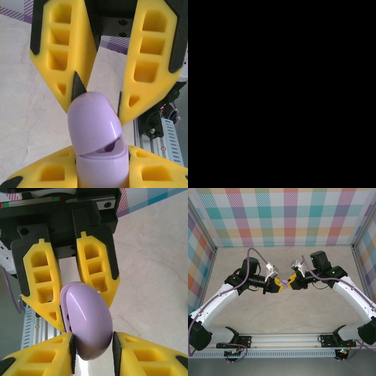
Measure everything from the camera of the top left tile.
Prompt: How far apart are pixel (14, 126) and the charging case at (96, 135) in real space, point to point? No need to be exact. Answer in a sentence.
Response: They're about 367 millimeters apart.

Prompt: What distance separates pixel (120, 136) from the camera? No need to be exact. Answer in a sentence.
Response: The depth is 69 millimeters.

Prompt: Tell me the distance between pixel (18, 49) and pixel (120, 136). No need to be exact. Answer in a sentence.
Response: That's roughly 543 millimeters.

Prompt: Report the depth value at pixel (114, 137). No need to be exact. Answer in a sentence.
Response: The camera is 63 millimeters from pixel (114, 137).

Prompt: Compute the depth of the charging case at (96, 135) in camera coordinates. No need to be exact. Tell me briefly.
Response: Estimated at 61 millimeters.

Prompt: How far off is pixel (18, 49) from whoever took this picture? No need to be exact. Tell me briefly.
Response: Looks like 535 millimeters.

